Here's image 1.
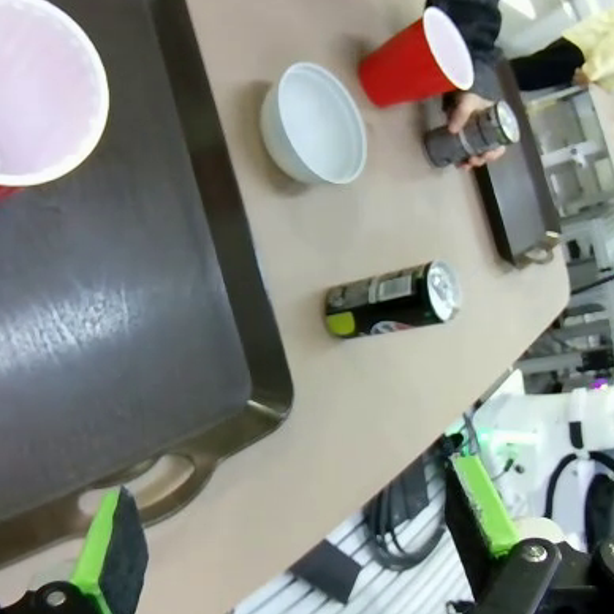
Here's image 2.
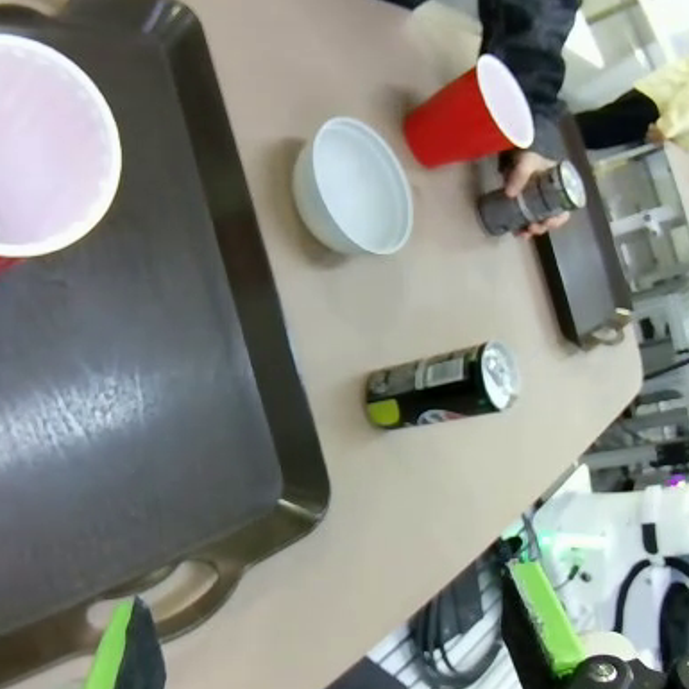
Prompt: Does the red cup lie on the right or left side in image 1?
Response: right

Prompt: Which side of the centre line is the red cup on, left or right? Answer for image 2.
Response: right

